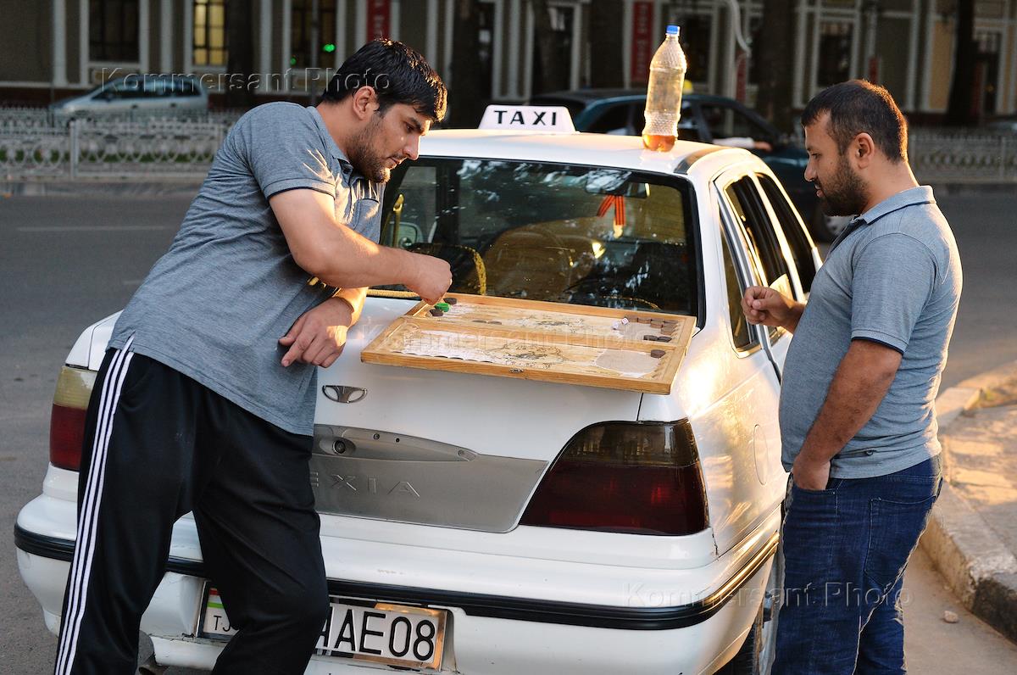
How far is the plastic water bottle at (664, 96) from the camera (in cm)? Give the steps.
Edge pixels: (673, 25), (659, 151)
True size ≈ 39.2 cm
Size in the image = √((673 - 659)² + (151 - 25)²) = 127 px
Focal length ≈ 1210 px
Distance = focal length × true size / size in the image = 1210 × 39.2 / 127 = 373.5 cm
